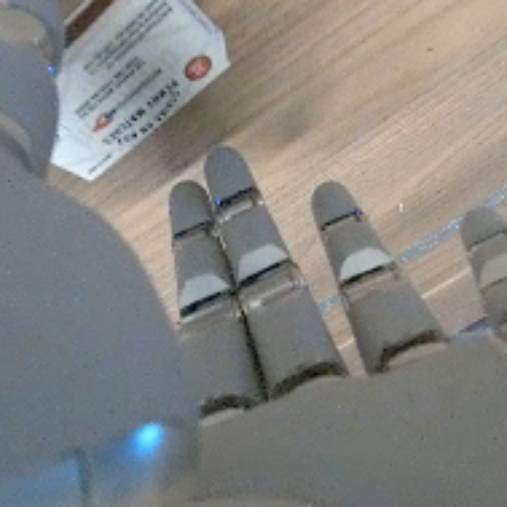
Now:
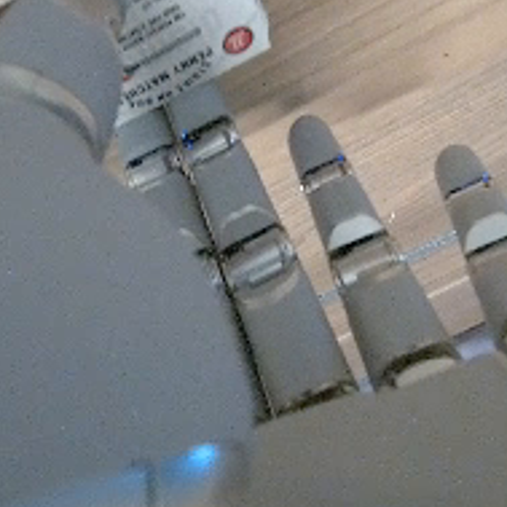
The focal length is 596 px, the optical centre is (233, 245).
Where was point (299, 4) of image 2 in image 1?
[281, 22]
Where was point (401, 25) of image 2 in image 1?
[381, 28]
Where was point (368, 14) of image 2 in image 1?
[349, 23]
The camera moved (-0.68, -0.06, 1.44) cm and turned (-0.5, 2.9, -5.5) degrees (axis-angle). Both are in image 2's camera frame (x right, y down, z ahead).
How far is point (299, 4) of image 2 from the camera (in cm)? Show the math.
Same point in image 1: (281, 22)
Lens distortion: small, but non-square pixels can throw off triangulation
Depth by eye ~ 16.4 cm
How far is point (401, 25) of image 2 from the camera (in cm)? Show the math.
Same point in image 1: (381, 28)
Lens distortion: small, but non-square pixels can throw off triangulation
Depth by eye ~ 18.7 cm
